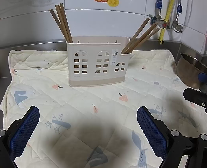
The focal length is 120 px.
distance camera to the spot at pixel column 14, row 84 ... 31.2 centimetres
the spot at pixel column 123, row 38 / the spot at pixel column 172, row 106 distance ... 27.4 centimetres
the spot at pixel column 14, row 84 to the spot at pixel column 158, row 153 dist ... 40.6 centimetres
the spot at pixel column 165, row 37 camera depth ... 54.9 centimetres
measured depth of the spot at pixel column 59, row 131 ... 24.6 centimetres
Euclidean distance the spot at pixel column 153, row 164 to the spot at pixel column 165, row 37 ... 58.0 centimetres
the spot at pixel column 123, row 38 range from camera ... 37.8 centimetres
